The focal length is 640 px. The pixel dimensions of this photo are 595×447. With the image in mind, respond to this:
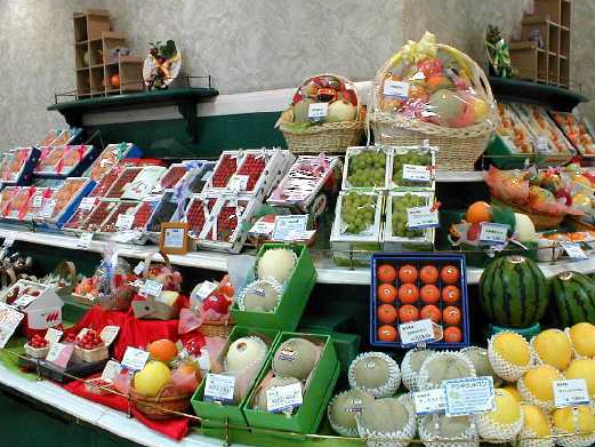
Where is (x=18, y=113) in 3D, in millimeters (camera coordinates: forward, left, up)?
(6999, 2998, 1181)

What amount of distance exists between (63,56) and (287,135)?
3744mm

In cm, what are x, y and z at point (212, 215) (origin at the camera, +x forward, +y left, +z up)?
(336, 44, 4)

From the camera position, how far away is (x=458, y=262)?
8.36 feet

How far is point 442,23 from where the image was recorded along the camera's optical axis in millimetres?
4175

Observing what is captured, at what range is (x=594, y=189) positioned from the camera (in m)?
3.47

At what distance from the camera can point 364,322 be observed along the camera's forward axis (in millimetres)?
2749

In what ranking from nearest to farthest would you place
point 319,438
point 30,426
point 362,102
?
point 319,438 → point 30,426 → point 362,102

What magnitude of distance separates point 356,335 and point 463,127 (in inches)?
45.7

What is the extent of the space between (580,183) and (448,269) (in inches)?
55.1

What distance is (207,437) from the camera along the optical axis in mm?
2257

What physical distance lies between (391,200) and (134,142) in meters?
3.16

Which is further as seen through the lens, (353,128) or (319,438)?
(353,128)

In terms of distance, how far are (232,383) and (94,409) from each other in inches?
28.0

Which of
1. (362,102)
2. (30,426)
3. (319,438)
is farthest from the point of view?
(362,102)

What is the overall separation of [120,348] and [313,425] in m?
1.15

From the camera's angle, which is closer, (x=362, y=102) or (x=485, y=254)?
(x=485, y=254)

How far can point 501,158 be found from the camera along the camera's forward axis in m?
3.34

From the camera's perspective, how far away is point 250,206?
3.25m

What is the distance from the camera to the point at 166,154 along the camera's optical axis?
5.09 metres

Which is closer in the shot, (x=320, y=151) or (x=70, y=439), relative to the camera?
(x=70, y=439)

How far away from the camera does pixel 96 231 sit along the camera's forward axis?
3909 millimetres

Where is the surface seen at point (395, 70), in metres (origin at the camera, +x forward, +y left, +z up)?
(3.72, -0.57, 0.89)
